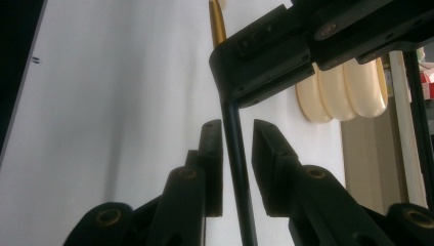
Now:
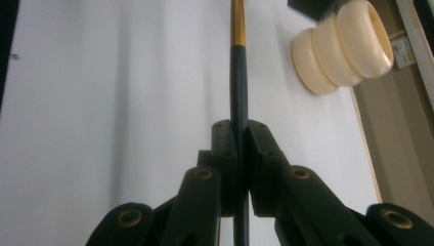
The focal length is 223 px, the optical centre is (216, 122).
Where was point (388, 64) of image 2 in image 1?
[383, 106]
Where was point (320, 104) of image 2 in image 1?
[313, 130]
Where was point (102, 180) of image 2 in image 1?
hidden
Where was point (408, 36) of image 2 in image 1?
[391, 71]
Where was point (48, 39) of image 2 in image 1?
[71, 45]
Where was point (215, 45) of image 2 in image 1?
hidden
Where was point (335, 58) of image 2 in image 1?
[336, 93]
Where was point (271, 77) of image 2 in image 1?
[275, 101]
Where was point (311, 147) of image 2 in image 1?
hidden
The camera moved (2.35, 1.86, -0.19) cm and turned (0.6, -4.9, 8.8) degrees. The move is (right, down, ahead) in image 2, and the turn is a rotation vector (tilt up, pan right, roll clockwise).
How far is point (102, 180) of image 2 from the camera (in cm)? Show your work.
In image 1: hidden, so can't triangulate
Depth by eye ≈ 12.7 cm
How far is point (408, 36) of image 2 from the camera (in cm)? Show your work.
In image 1: (391, 71)
Lens distortion: small
With the camera's turn undone = (391, 71) rotated by (-0.6, 4.9, -8.8) degrees = (413, 40)
Disparity in x = 413 − 408 = 5 px, too small to triangulate
Depth by eye ≈ 115.1 cm
